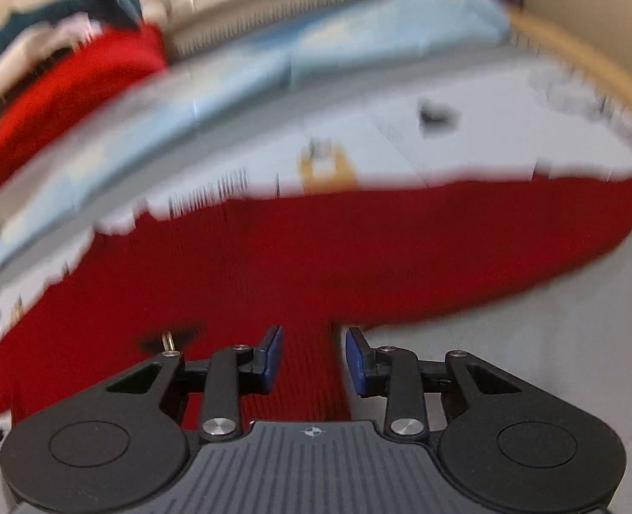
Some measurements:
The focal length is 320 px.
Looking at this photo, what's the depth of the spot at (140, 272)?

0.335 meters

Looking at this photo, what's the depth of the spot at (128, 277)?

0.337 meters

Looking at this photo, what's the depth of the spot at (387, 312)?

0.240 meters

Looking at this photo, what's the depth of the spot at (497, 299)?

0.233 meters

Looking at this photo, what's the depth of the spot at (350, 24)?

0.555 meters

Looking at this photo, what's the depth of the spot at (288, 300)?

0.269 meters

